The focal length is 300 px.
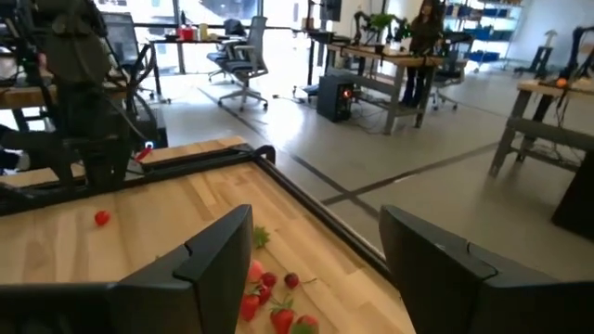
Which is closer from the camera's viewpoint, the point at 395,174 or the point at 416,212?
the point at 416,212

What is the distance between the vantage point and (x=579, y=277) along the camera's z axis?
1.73 meters

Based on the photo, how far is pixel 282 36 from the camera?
5083 mm

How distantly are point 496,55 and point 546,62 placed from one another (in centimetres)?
78.3

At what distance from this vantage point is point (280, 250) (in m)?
0.55

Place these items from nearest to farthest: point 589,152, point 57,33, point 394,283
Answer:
point 57,33 → point 394,283 → point 589,152

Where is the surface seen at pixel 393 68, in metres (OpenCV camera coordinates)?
(1.230, -1.215, 3.765)

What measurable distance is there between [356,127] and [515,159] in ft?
5.73

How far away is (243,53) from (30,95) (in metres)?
3.26

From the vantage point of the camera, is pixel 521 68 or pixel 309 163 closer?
pixel 309 163

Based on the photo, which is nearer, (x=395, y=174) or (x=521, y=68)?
(x=395, y=174)

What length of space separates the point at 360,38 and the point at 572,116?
2598 mm

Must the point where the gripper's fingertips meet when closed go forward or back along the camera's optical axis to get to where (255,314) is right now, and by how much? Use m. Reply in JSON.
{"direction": "forward", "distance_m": 0.317}

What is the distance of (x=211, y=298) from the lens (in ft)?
0.20

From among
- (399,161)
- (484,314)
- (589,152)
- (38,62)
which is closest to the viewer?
(484,314)

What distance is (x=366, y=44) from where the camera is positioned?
3.82m

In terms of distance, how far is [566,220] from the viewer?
6.999 feet

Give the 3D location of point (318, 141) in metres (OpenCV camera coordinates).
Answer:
(0.256, -0.263, 3.345)

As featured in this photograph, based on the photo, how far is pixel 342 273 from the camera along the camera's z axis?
50.5cm

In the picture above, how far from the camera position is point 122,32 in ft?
13.13

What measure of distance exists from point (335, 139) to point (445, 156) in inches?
46.55

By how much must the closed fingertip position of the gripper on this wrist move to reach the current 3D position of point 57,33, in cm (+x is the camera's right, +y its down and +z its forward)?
(-27.7, -16.5, 22.4)

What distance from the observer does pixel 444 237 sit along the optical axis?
3.17 inches

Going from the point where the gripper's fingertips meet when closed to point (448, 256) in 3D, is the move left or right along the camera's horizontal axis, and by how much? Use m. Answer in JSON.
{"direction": "right", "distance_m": 0.026}

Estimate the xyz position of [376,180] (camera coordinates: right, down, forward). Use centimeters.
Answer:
(70.0, 13.1, 262.2)

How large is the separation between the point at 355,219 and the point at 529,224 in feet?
4.22

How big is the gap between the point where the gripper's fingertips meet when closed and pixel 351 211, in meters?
2.13
